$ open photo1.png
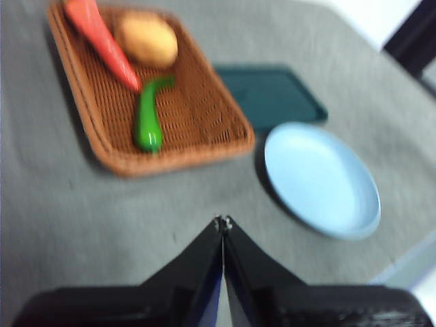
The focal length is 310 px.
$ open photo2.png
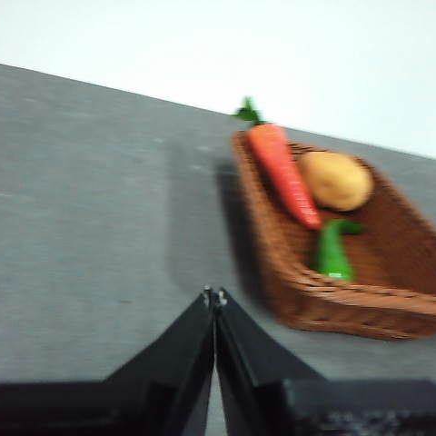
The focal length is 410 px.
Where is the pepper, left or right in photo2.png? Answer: Right
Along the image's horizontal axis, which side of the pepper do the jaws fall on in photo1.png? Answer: Right
